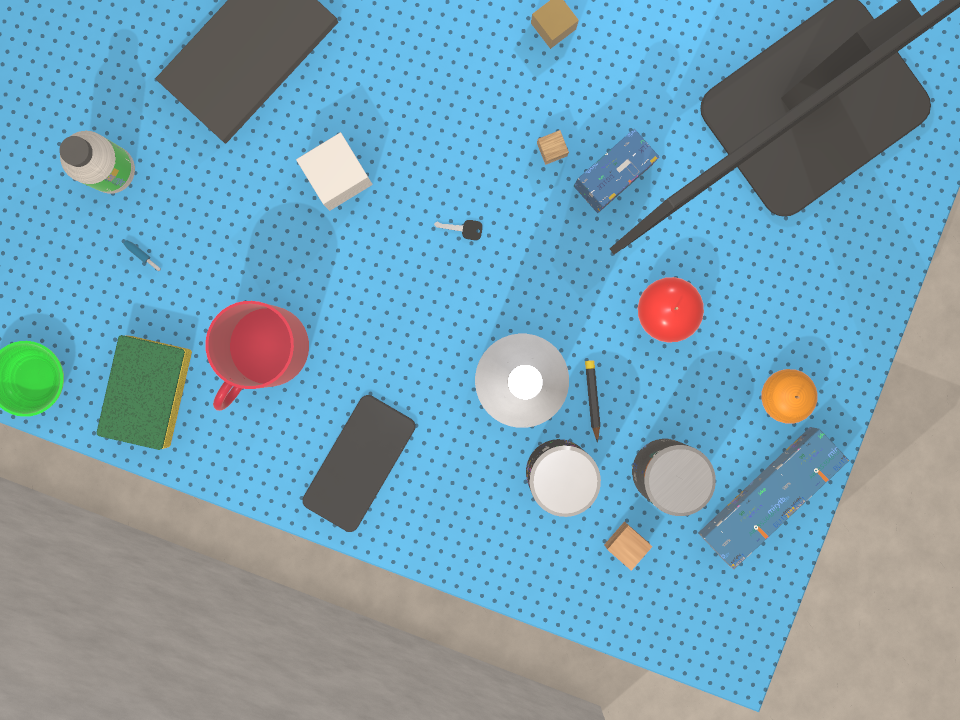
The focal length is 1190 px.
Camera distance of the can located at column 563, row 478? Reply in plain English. It's 124 cm away.
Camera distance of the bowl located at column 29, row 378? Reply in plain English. It's 134 cm away.
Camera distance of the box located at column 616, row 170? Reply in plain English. It's 129 cm away.
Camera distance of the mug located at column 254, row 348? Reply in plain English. It's 134 cm away.
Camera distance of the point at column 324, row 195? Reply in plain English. It's 129 cm away.
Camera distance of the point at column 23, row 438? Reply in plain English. It's 226 cm away.
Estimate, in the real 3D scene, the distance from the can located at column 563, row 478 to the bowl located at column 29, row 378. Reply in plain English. Somewhere around 61 cm.
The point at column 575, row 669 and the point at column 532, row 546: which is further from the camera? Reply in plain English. The point at column 575, row 669.
